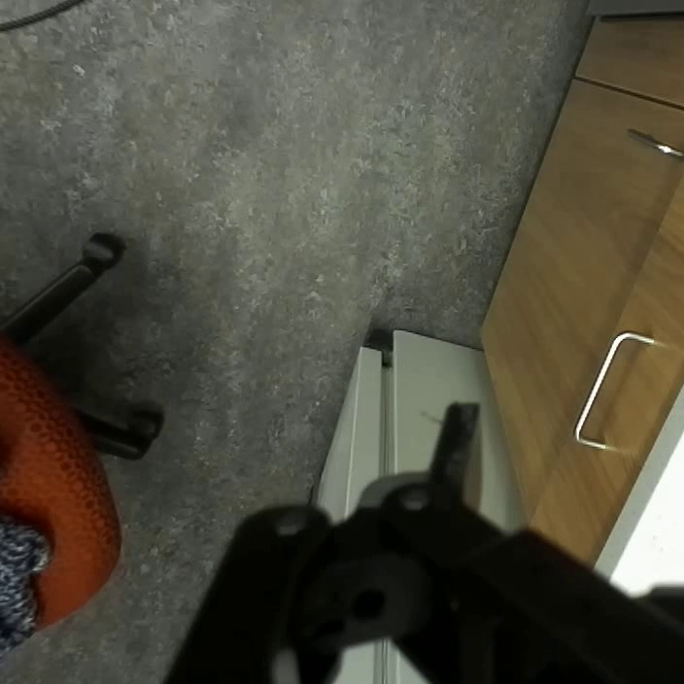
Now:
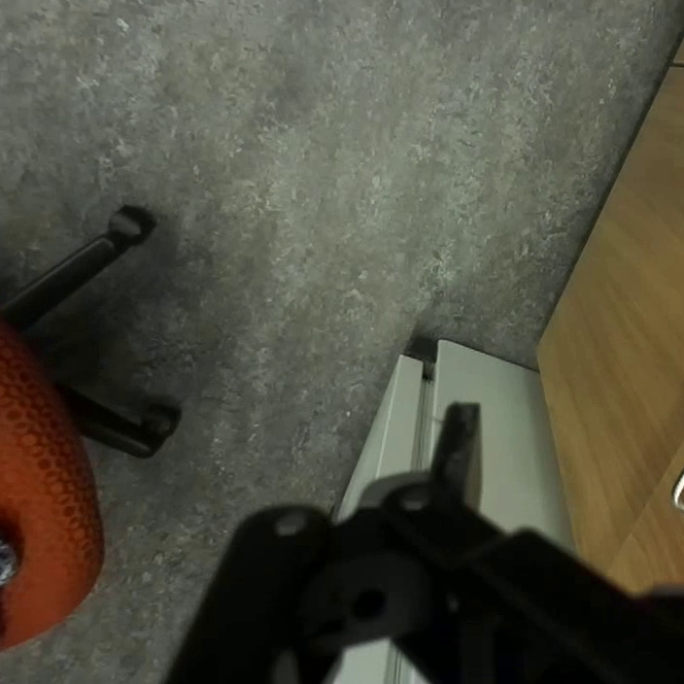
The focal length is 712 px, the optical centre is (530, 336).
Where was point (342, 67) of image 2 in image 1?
[284, 95]
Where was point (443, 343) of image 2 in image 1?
[398, 333]
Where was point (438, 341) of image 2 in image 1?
[393, 332]
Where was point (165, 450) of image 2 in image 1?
[153, 451]
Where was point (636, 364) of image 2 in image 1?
[556, 339]
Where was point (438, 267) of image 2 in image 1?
[387, 266]
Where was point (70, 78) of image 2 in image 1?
[34, 121]
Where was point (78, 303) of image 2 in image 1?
[59, 325]
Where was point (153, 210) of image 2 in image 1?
[122, 235]
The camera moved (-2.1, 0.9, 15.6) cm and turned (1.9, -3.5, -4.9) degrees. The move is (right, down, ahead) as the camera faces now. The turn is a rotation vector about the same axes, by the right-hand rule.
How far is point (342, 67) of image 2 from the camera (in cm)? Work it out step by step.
In image 1: (284, 95)
Lens distortion: small
Without the rotation = (284, 95) rotated by (-1.9, 3.5, 4.9) degrees = (354, 107)
Parallax in y = 107 - 67 = 40 px
Pixels from centre = 107 - 336 = -229 px
Depth = (focal length * move down - pixels from centre * move ahead) / parallax = (712 * 0.9 - (-229) * 15.6) / 40 = (640.8 - (-3572.4)) / 40 = 4213.2 / 40 = 105.3 cm
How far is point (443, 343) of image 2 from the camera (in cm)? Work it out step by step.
In image 1: (398, 333)
Lens distortion: small
Without the rotation = (398, 333) rotated by (-1.9, 3.5, 4.9) degrees = (442, 347)
Parallax in y = 347 - 343 = 4 px, too small to triangulate
Depth by eye ~ 116.3 cm
